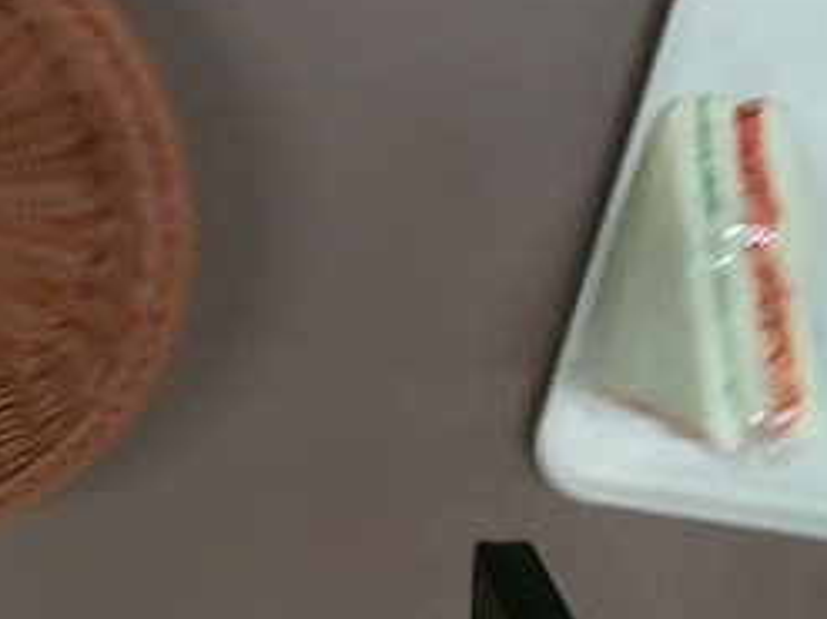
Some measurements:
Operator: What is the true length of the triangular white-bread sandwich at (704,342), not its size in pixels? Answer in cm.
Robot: Maybe 14 centimeters.
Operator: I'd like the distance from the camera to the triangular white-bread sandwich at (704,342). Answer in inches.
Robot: That's 20 inches.
